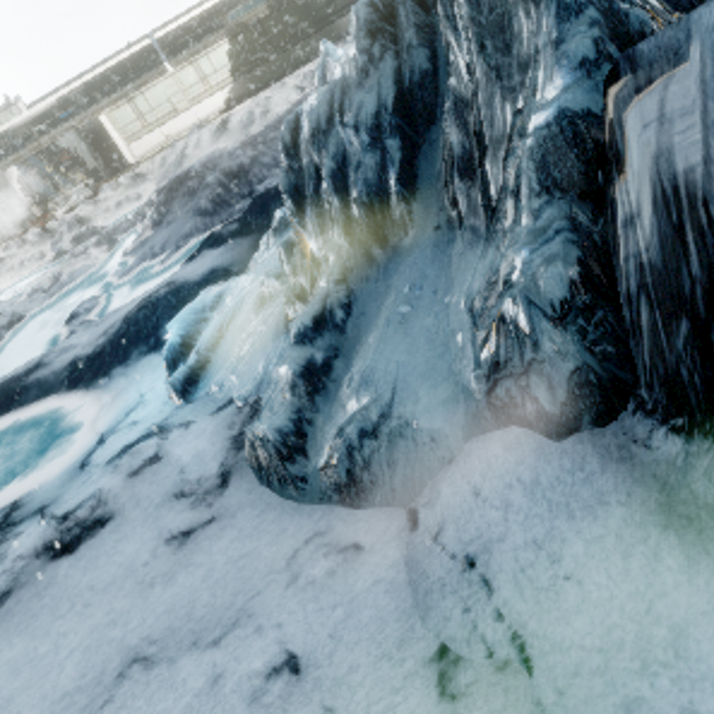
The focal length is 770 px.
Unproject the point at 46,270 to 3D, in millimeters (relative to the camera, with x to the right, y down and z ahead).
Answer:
(-13063, -3624, 32398)

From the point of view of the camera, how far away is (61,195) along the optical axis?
44.3 meters

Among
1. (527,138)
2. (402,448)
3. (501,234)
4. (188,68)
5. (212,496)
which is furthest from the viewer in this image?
(188,68)

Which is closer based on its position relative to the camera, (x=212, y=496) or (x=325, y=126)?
(x=325, y=126)

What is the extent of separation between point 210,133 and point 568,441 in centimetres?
3235

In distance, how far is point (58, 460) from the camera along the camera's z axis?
13484mm

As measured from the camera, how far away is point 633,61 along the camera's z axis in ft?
13.9

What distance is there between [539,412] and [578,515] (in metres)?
0.84

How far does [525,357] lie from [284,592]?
3.14 m

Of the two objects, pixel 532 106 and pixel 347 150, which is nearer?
pixel 532 106

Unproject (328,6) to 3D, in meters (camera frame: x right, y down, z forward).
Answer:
(-1.43, -17.03, 37.57)

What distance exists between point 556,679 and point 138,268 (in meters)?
20.4

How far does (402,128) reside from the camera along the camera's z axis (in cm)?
780

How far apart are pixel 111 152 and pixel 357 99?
3295 cm

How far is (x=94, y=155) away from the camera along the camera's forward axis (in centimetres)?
3775

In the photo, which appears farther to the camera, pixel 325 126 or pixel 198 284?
pixel 198 284

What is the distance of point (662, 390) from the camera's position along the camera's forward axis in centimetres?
520

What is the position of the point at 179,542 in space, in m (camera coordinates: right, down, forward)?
(-2.03, 2.11, 8.73)

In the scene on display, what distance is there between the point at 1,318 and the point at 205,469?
19124mm

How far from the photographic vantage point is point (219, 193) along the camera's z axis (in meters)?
22.8

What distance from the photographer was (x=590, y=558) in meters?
5.18

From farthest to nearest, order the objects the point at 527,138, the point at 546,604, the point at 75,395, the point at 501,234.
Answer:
1. the point at 75,395
2. the point at 501,234
3. the point at 527,138
4. the point at 546,604

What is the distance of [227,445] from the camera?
32.1 ft
